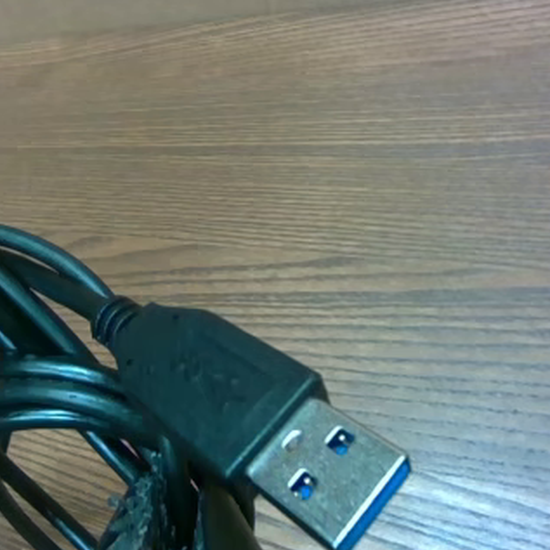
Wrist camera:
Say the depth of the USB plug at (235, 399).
86 millimeters
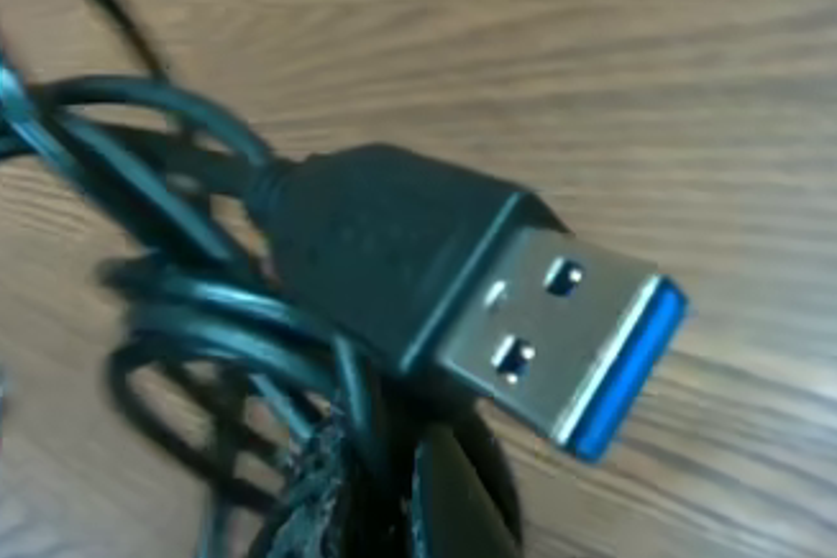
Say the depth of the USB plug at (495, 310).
87 millimeters
